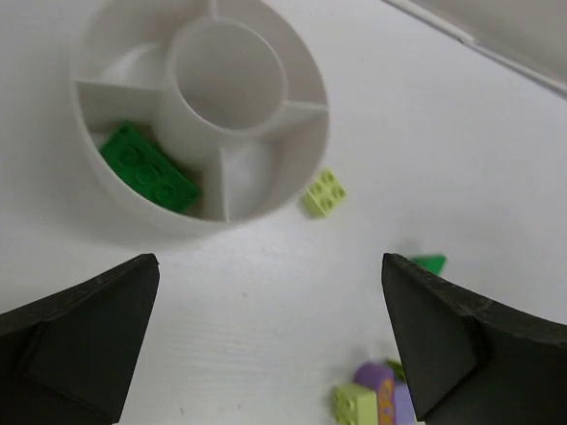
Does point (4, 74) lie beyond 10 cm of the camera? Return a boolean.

true

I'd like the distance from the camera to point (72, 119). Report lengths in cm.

I'd estimate 26.6 cm.

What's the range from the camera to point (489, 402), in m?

Close to 0.073 m.

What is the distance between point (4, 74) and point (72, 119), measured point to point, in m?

0.049 m

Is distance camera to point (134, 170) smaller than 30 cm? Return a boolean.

true

